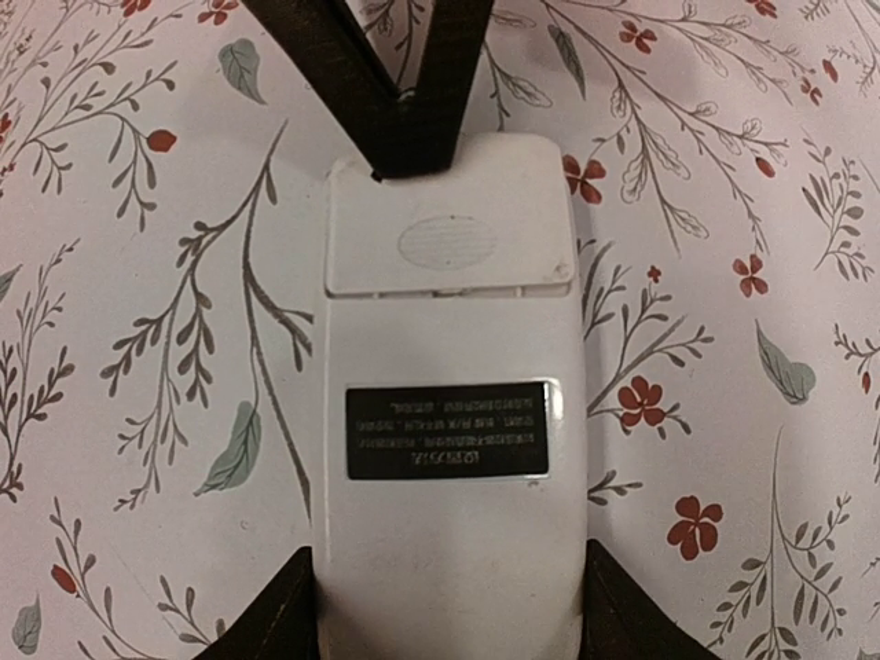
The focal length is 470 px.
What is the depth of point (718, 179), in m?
0.11
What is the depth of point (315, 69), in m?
0.07
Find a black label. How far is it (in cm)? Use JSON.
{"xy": [459, 432], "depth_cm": 8.4}
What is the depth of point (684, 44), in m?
0.12
